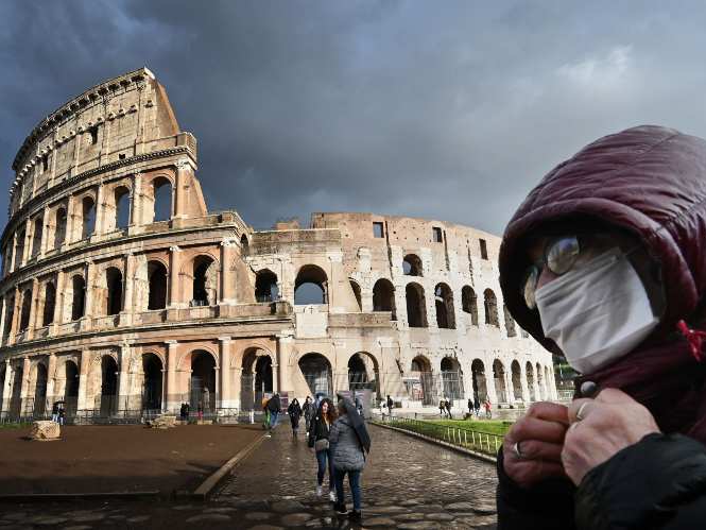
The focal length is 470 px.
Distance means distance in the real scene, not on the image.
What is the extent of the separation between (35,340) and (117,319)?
6.37m

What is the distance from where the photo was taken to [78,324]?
25.5 m

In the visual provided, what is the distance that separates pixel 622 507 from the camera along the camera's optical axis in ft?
1.95

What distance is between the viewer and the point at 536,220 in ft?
3.15

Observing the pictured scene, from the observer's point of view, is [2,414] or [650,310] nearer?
[650,310]

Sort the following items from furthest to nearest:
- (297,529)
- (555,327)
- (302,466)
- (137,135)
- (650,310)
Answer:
(137,135) > (302,466) > (297,529) > (555,327) > (650,310)

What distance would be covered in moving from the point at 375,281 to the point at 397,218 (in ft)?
14.8

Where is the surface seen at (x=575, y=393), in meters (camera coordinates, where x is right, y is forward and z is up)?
(0.50, 1.04, -0.29)

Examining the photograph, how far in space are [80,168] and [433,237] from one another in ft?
73.7

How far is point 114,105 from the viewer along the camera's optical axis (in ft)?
96.0

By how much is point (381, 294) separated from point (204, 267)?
37.1ft

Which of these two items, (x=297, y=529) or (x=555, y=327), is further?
(x=297, y=529)

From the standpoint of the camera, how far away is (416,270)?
30.4 metres

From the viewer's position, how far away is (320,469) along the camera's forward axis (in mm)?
6585

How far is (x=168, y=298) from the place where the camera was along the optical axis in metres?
24.4

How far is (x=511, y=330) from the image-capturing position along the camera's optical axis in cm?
3261

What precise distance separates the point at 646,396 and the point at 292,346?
74.3 feet

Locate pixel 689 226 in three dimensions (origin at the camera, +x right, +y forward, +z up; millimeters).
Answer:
(580, 799, 66)

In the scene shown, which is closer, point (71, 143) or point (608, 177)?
point (608, 177)

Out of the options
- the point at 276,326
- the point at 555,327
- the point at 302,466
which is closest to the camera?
the point at 555,327

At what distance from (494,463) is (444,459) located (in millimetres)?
1288

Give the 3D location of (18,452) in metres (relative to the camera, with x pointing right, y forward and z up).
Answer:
(-7.44, 10.66, -4.19)

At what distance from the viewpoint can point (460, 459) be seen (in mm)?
9368
